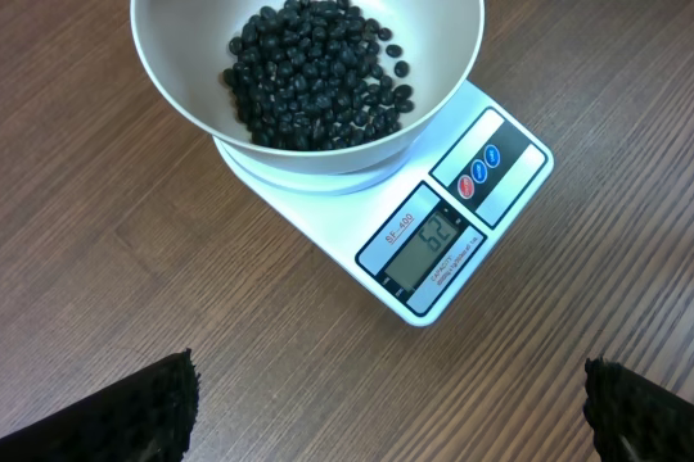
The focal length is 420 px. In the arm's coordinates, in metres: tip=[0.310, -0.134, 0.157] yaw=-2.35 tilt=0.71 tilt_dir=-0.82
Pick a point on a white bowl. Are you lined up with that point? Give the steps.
White bowl: at (184, 30)
Going straight down, the gripper lands at: (387, 355)
Error right in the picture ≈ -0.112 m
Error up in the picture ≈ 0.166 m
Picture right, in the arm's axes = (cos(yaw), sin(yaw)) = (cos(-2.35), sin(-2.35)) = (-0.703, -0.711)
Picture up, in the arm's axes = (-sin(yaw), cos(yaw)) = (0.711, -0.703)
Move = error right * picture right + error up * picture up = -0.112 * (-0.703, -0.711) + 0.166 * (0.711, -0.703) = (0.197, -0.037) m
New position = tip + move = (0.310, -0.134) + (0.197, -0.037) = (0.507, -0.171) m
Length of the move = sqrt(0.197^2 + (-0.037)^2) = 0.200 m
Lined up (within 0.02 m)? 0.200 >= 0.02, so no
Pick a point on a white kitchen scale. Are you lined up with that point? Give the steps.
White kitchen scale: at (409, 218)
Going straight down, the gripper lands at: (387, 355)
Error right in the picture ≈ 0.011 m
Error up in the picture ≈ 0.083 m
Picture right, in the arm's axes = (cos(yaw), sin(yaw)) = (cos(-2.35), sin(-2.35)) = (-0.703, -0.711)
Picture up, in the arm's axes = (-sin(yaw), cos(yaw)) = (0.711, -0.703)
Move = error right * picture right + error up * picture up = 0.011 * (-0.703, -0.711) + 0.083 * (0.711, -0.703) = (0.051, -0.066) m
New position = tip + move = (0.310, -0.134) + (0.051, -0.066) = (0.361, -0.200) m
Length of the move = sqrt(0.051^2 + (-0.066)^2) = 0.083 m
Lined up (within 0.02 m)? 0.083 >= 0.02, so no
